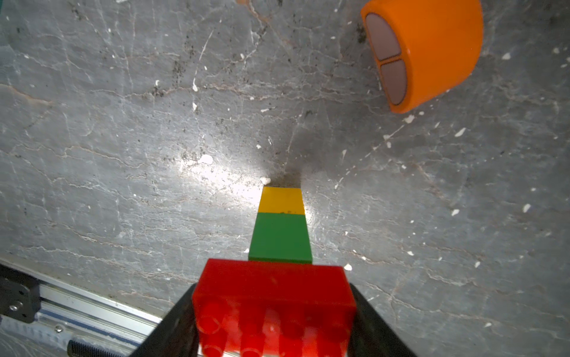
1. What's the camera's distance to the spot at pixel (x=256, y=185)? Give it in metres.
~0.169 metres
2. How far into the scene is the spot at pixel (x=153, y=24), counting from the camera? Give it in metres.
~0.133 metres
3. Out of the spot at pixel (x=148, y=106) and the spot at pixel (x=222, y=299), which is closer in?
the spot at pixel (x=222, y=299)
